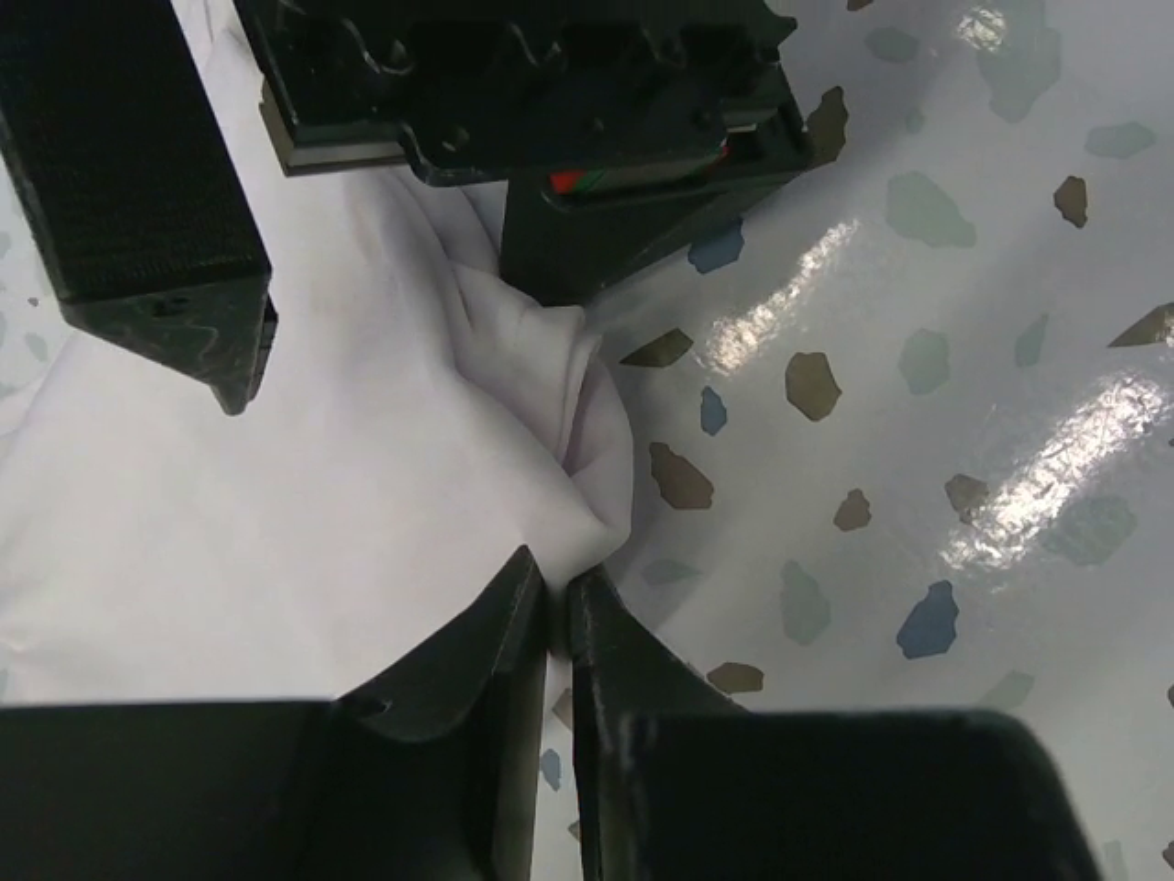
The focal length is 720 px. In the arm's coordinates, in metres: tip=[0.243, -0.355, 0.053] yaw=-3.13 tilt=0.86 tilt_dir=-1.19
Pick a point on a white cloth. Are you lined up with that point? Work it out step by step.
White cloth: pixel (193, 551)
Going straight down, the gripper lands at: (625, 532)
Offset right in the picture: about -0.129 m
Offset up in the picture: about -0.011 m
Picture right, in the arm's axes = (cos(yaw), sin(yaw)) = (cos(-3.13), sin(-3.13)) = (-1.000, -0.012)
Picture up, in the arm's axes = (-sin(yaw), cos(yaw)) = (0.012, -1.000)
Move = offset right * picture right + offset up * picture up = -0.129 * (-1.000, -0.012) + (-0.011) * (0.012, -1.000) = (0.129, 0.013) m
Goal = tip + move = (0.243, -0.355) + (0.129, 0.013) = (0.372, -0.342) m
Distance to move = sqrt(0.129^2 + 0.013^2) = 0.130 m
Lined up (within 0.02 m)? 0.130 >= 0.02, so no
